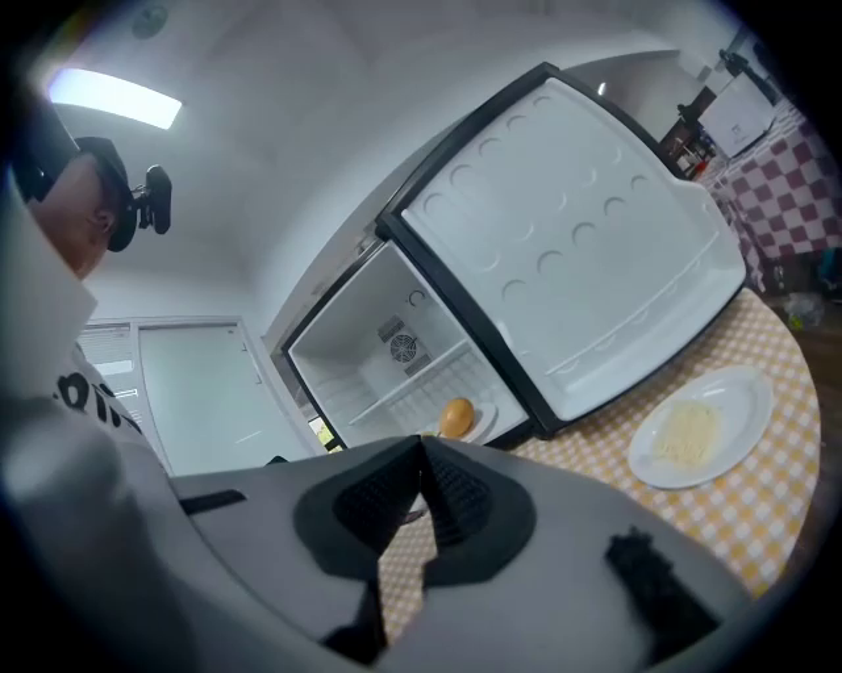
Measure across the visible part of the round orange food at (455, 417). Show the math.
True size ≈ 6.9 cm
Edges: (441, 416), (474, 419)
Size in pixels = √((474 − 441)² + (419 − 416)²) = 33 px
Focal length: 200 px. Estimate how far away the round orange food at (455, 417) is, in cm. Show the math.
Depth = focal length × true size / size in pixels = 200 × 6.9 / 33 = 41.8 cm
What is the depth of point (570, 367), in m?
0.23
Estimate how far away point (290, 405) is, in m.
1.42
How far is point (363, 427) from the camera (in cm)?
48.5
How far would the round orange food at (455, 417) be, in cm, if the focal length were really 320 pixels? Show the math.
Depth = focal length × true size / size in pixels = 320 × 6.9 / 33 = 66.9 cm
